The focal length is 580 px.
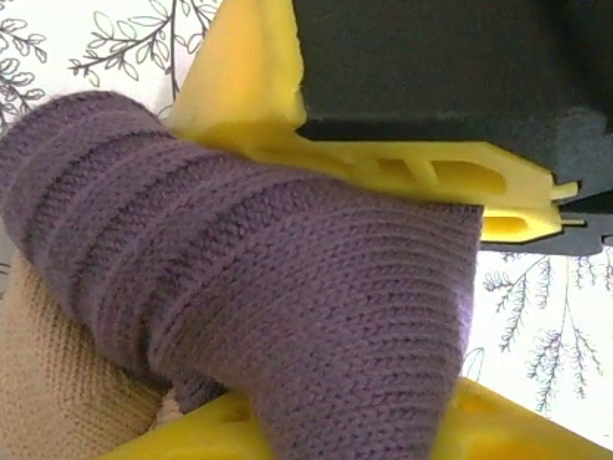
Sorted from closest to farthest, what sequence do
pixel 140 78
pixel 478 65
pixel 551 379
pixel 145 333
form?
pixel 478 65 < pixel 145 333 < pixel 140 78 < pixel 551 379

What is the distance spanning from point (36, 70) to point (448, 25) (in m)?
0.089

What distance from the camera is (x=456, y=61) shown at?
0.063m

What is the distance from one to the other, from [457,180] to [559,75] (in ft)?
0.070

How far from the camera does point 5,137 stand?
0.091 m

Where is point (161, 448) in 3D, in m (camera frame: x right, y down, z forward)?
(-0.018, 0.028, 0.075)

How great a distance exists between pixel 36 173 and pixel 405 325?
5.8cm

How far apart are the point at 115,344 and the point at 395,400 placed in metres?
0.043

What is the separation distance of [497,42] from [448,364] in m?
0.039

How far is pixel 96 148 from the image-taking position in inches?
3.34

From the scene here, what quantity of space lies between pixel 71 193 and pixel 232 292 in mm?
29

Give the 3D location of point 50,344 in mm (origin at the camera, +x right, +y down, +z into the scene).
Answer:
(-43, 19, 99)

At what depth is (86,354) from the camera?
99 millimetres

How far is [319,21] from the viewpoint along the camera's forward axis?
0.237ft

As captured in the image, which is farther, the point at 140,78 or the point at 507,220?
the point at 140,78

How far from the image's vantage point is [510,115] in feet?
0.197

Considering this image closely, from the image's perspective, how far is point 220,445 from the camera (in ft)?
0.245

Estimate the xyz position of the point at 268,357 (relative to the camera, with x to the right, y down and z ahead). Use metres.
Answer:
(-0.004, 0.015, 0.071)

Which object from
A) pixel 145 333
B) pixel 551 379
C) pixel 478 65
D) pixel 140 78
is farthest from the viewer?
pixel 551 379

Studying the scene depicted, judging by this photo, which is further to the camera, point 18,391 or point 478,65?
point 18,391

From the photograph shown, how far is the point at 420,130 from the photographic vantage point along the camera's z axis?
6.6 cm

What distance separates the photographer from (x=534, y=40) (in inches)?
2.38

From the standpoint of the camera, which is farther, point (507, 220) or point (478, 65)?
point (507, 220)
